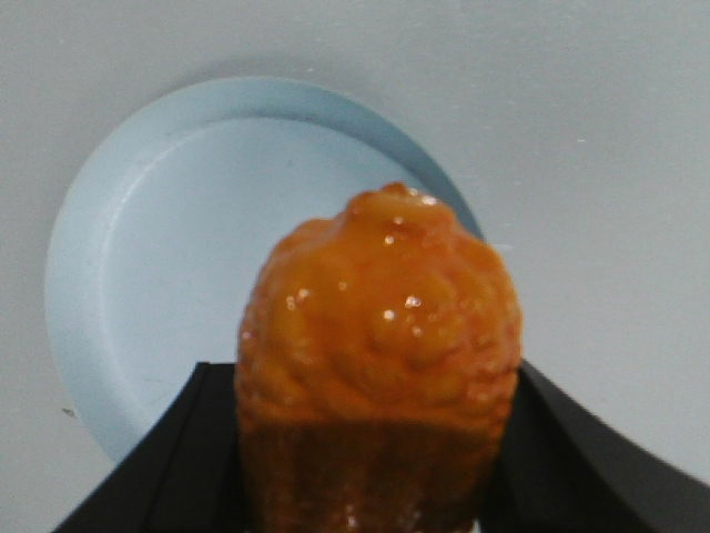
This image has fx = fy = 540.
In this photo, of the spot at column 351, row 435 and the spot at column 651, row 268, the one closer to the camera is the spot at column 351, row 435.
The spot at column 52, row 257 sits 21.8 centimeters from the camera.
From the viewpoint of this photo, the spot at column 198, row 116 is 21.5 centimeters away.
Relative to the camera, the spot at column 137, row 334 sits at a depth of 23.5 centimeters.
